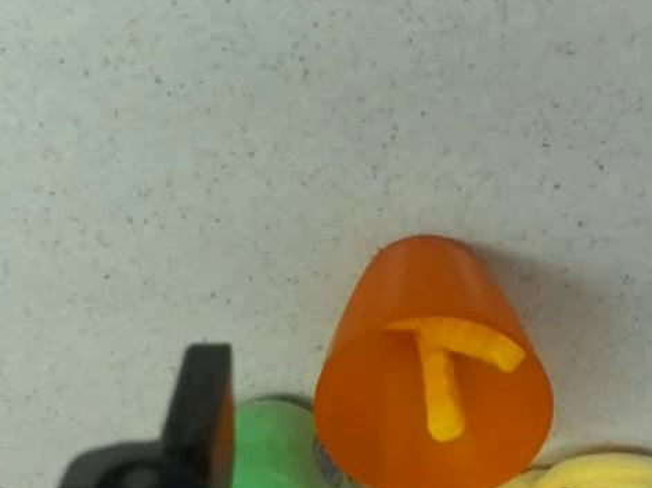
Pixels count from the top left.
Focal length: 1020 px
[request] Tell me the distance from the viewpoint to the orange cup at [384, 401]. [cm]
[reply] About 37.8 centimeters
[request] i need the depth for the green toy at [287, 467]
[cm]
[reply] About 39.2 centimeters
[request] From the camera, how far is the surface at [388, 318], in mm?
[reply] About 325 millimeters
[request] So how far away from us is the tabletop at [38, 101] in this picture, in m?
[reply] About 0.377 meters
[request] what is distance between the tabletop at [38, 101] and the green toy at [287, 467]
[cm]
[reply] About 16.8 centimeters
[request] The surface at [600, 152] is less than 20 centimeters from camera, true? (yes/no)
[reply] No
